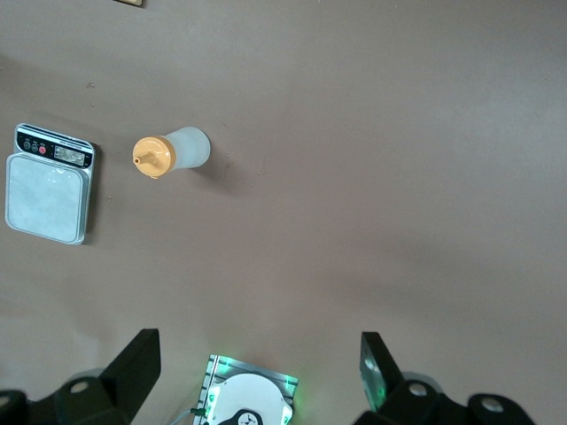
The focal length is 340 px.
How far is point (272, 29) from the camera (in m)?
0.55
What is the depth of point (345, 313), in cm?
67.4
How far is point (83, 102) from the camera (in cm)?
60.4
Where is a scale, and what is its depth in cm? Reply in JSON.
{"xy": [50, 164], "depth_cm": 60.8}
